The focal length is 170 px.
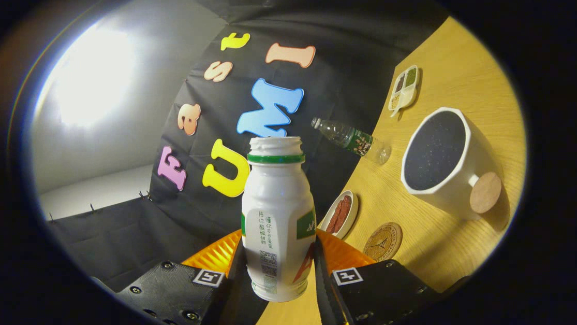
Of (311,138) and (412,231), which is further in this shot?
(311,138)

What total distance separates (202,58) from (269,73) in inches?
26.57

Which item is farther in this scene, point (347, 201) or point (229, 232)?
point (229, 232)

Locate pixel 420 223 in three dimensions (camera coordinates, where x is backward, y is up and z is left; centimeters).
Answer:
(-15.4, -8.8, -16.9)

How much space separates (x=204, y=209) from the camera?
0.904m

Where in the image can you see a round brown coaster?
[383, 241]

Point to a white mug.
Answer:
[440,153]

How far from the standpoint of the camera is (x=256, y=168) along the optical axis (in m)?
0.099

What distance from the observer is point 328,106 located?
2.475 ft

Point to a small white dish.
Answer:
(340,213)

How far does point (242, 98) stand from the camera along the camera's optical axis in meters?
0.862

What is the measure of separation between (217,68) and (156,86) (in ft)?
2.380

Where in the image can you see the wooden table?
[462, 63]

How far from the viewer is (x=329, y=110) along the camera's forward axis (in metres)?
0.755

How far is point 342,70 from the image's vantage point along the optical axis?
71.3 cm

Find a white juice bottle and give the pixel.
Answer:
(278, 218)

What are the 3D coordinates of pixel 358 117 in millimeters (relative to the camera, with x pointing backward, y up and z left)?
(-720, 237, -329)

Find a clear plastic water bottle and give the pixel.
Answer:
(352,139)

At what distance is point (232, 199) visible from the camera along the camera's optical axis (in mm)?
867

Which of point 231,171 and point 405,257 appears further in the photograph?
point 231,171

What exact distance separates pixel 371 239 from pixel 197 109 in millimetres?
1146

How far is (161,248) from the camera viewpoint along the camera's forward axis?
26.24 inches

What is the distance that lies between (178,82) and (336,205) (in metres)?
1.641
